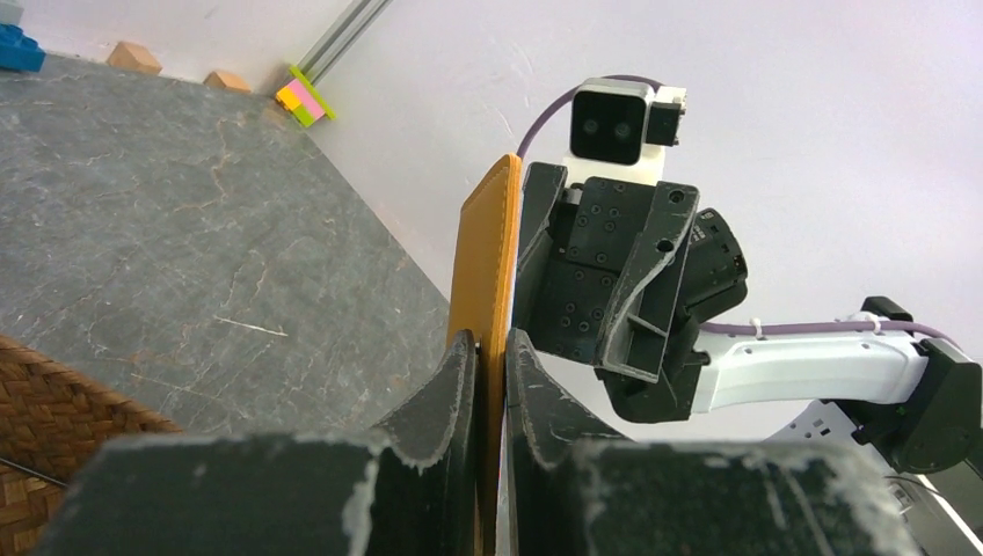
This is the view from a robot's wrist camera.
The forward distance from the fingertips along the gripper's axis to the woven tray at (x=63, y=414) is 0.020 m.
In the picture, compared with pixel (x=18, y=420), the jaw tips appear higher.
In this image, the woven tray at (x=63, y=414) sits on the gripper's left.
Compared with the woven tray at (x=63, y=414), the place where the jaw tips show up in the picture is higher.
